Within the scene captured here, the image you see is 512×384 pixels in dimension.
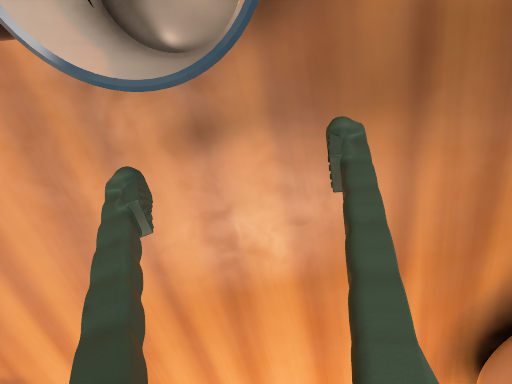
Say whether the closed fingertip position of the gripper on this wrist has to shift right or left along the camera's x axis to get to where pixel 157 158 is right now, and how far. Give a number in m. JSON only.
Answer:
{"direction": "left", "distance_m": 0.058}

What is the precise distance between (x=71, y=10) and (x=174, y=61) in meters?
0.046

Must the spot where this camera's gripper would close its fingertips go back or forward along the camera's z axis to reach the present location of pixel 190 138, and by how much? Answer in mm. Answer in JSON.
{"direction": "forward", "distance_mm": 43}

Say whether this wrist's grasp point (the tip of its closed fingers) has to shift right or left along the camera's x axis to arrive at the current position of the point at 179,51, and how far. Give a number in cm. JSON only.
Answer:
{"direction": "left", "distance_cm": 3.4}

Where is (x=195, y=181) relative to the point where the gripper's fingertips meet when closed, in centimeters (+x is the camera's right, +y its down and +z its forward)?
(-3.3, 0.8, 5.8)

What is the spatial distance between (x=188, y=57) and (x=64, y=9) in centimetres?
5.2

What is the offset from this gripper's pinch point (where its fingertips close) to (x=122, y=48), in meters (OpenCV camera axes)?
(-0.053, -0.052, -0.020)

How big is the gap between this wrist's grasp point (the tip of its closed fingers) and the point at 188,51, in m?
0.073

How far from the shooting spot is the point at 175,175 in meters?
0.228

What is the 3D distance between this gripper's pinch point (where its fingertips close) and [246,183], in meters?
0.063

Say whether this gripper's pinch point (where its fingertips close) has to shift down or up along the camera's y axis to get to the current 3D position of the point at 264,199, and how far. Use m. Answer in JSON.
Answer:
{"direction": "down", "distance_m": 0.022}

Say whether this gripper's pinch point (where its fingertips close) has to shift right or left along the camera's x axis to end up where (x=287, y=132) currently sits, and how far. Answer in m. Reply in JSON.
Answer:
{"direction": "right", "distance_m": 0.032}

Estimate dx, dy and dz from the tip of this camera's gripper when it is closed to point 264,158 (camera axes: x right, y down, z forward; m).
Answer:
(0.017, -0.008, 0.054)

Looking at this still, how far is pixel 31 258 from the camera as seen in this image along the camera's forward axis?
9.92 inches

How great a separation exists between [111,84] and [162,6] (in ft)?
0.309

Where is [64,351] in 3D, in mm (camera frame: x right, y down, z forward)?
(-182, 152, 304)

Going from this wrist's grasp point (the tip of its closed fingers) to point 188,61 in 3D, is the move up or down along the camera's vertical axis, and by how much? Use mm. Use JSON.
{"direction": "up", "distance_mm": 36}

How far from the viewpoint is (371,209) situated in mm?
97

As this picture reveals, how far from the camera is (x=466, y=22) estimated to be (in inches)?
7.65

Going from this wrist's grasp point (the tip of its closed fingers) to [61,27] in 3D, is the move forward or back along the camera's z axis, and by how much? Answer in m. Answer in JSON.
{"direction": "back", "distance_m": 0.052}
